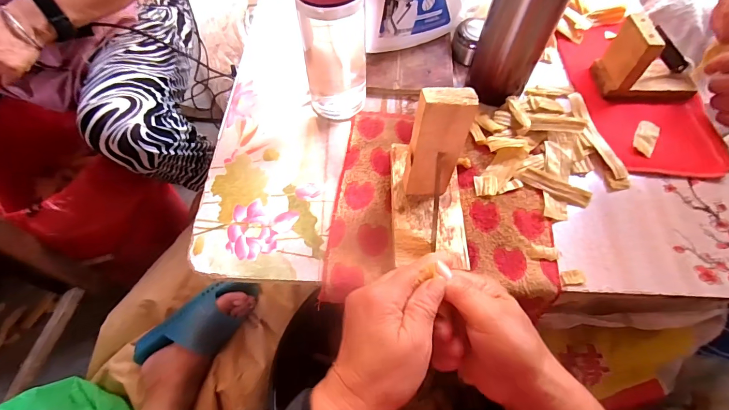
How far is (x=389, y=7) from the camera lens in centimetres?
44.2

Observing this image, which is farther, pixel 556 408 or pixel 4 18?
pixel 4 18

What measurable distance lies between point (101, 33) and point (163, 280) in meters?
0.413

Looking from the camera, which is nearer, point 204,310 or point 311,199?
point 311,199

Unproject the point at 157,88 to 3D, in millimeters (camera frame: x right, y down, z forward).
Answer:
(-330, -184, 577)

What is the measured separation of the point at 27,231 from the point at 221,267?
1.388 feet

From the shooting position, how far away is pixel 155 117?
55.4 cm

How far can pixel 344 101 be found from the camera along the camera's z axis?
44.4 centimetres

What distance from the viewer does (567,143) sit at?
43.2 centimetres

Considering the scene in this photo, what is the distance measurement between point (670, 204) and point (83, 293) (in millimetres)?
903

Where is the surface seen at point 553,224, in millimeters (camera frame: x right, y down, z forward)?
(200, 21, 392)

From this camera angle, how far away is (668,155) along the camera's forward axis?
1.413 ft

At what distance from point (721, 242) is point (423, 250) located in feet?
1.036

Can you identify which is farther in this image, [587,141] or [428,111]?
[587,141]

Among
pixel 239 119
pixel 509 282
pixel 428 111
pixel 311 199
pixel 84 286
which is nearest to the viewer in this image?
pixel 428 111

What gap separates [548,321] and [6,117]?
37.26 inches

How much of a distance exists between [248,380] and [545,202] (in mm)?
497

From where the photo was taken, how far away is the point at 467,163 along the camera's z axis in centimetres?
41.9

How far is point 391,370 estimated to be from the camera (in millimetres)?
239

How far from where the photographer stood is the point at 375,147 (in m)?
0.431

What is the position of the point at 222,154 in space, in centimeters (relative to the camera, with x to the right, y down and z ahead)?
(-16.7, -5.9, 42.7)

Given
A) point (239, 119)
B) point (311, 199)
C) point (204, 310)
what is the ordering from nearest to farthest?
point (311, 199)
point (239, 119)
point (204, 310)

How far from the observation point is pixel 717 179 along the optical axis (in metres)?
0.422
